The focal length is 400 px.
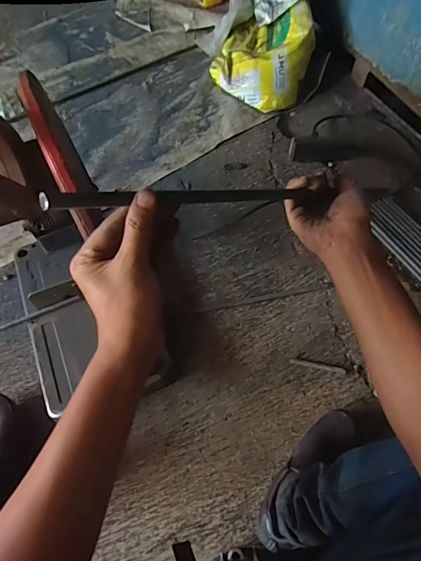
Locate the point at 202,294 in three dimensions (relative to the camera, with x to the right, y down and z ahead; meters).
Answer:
(-0.019, 0.035, 0.952)

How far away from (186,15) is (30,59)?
2.034ft

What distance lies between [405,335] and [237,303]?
22.42 inches

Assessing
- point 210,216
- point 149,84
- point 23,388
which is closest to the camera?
point 23,388

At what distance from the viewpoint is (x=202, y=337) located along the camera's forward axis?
2.902ft

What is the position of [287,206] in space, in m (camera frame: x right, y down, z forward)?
(0.091, -0.087, 0.470)

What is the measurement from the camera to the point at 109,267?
311mm

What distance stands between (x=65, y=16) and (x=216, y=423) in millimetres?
1735

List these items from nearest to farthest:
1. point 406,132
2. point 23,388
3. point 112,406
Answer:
1. point 112,406
2. point 23,388
3. point 406,132

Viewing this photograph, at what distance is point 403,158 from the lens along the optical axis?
46.37 inches

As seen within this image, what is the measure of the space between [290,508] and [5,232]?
3.157ft

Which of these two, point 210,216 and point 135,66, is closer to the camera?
point 210,216

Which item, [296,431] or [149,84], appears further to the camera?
[149,84]

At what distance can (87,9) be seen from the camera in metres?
1.69

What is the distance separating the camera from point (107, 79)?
1.46m

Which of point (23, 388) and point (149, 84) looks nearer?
point (23, 388)

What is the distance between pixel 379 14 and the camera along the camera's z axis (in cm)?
120.2

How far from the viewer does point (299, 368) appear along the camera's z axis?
84.0 cm

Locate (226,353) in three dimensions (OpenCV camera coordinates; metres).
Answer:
(0.036, 0.161, 0.872)

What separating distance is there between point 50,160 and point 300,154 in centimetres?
83.5

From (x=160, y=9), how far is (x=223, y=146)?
0.82 metres

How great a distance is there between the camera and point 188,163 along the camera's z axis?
3.937ft

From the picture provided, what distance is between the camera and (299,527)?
56.3 centimetres
